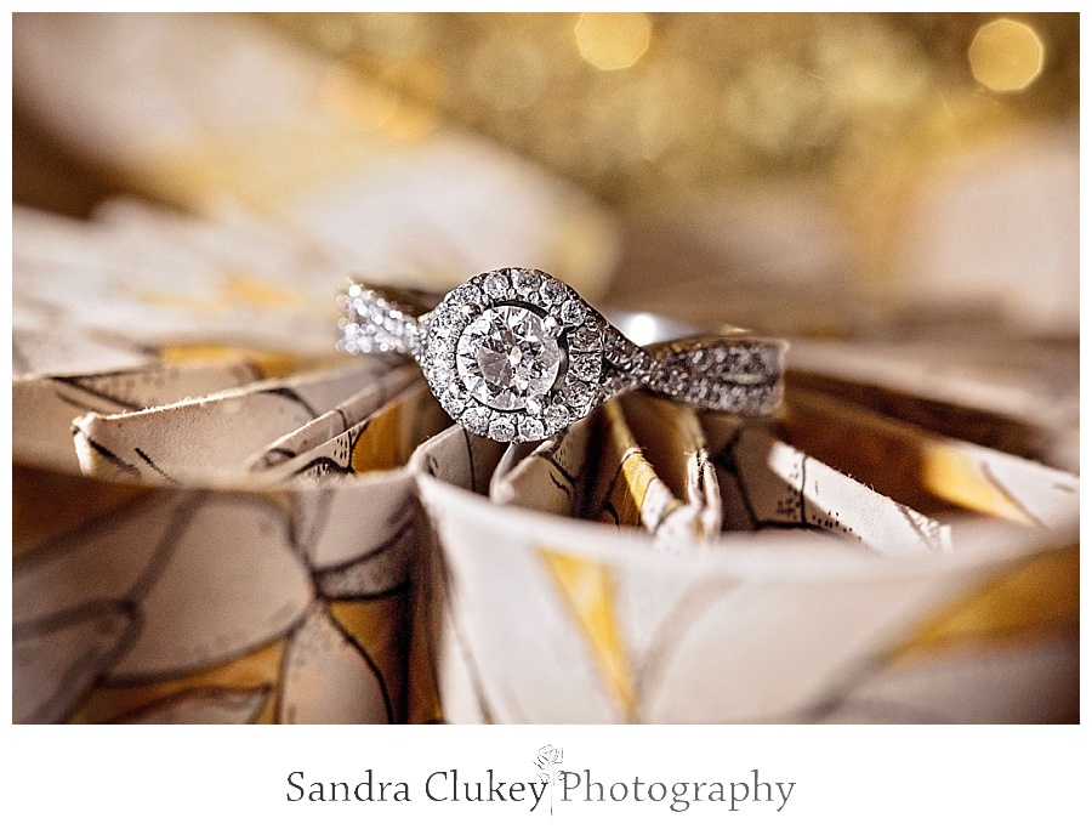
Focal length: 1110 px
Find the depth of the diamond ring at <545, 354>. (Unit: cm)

5.1 cm

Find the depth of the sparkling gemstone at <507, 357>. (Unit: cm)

5.1 cm

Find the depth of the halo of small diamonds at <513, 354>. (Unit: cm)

5.1 cm

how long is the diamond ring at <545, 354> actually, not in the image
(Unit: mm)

20 mm

